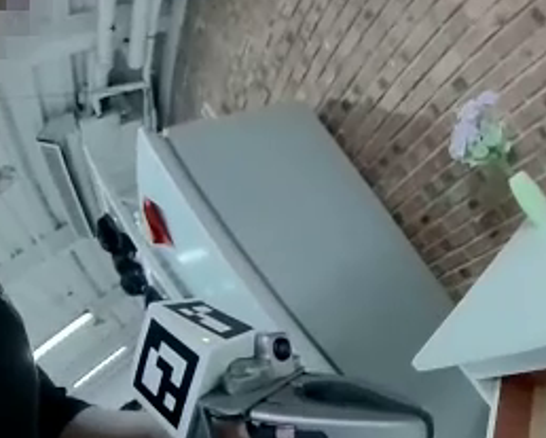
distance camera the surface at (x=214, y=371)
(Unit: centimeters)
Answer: 18.0 cm
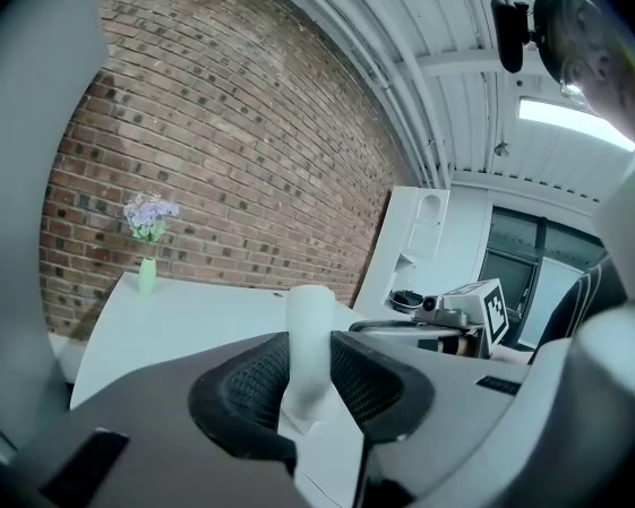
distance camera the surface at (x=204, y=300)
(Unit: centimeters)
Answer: 60.8 cm
